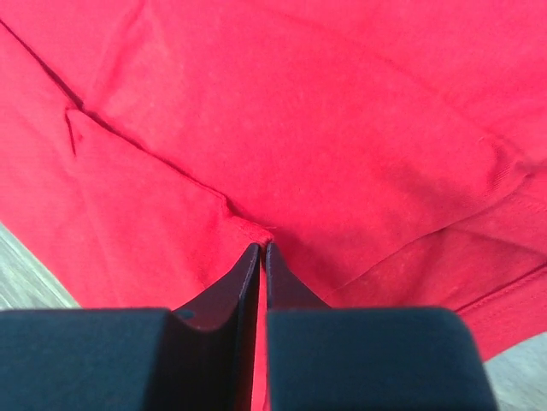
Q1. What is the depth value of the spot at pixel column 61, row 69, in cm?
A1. roughly 19.2 centimetres

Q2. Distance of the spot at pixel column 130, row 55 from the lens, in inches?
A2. roughly 6.8 inches

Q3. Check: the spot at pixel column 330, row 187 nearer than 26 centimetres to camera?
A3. yes

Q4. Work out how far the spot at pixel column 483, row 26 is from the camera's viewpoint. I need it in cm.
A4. roughly 12.7 centimetres

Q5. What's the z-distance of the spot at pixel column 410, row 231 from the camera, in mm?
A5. roughly 154 millimetres

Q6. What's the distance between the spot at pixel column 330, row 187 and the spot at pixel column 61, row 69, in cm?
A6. roughly 16.8 centimetres

